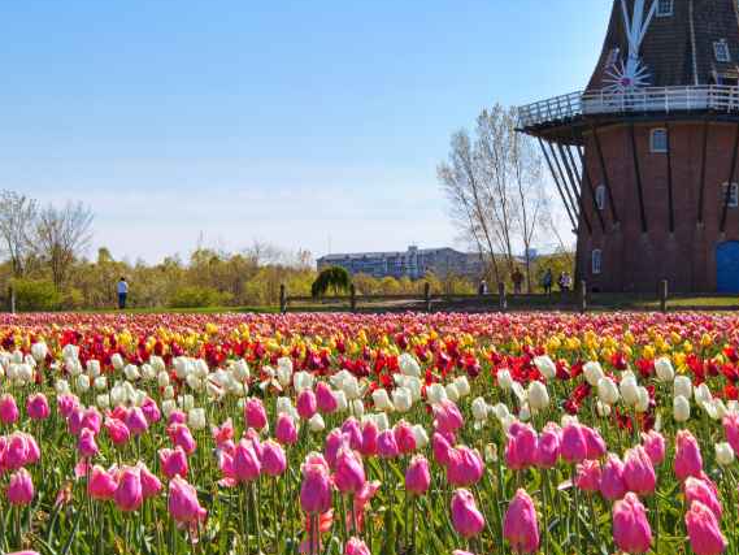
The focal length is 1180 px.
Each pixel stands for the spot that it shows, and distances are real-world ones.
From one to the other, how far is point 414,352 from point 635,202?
26573 millimetres

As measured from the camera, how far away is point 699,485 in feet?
10.1

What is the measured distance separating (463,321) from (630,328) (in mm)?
2772

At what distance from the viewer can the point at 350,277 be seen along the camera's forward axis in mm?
47476

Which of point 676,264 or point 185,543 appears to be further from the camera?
point 676,264

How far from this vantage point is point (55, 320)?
24073 millimetres

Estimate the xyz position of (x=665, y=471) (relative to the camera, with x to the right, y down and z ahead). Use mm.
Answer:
(1584, 1032, 6167)

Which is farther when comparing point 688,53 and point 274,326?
point 688,53

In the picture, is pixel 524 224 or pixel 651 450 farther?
pixel 524 224

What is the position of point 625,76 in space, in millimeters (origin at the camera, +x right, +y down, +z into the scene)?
(8083, -6329, 36442)

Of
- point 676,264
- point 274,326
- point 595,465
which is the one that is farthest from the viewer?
point 676,264

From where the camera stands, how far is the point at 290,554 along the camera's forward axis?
4649mm

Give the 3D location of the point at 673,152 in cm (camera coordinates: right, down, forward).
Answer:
(945, -386, 3579)

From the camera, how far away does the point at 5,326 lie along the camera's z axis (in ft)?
65.1

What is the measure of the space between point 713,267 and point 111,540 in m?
33.1

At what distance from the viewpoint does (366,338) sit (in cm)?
1336

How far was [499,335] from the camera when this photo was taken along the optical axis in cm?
1296

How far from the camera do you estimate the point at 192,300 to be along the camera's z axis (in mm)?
48125

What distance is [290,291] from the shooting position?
55.4m

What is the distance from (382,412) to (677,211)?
100ft

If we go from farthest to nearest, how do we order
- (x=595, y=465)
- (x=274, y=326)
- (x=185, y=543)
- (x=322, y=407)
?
(x=274, y=326) > (x=322, y=407) > (x=185, y=543) > (x=595, y=465)

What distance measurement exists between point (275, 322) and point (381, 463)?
1334 centimetres

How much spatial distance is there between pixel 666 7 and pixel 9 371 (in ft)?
106
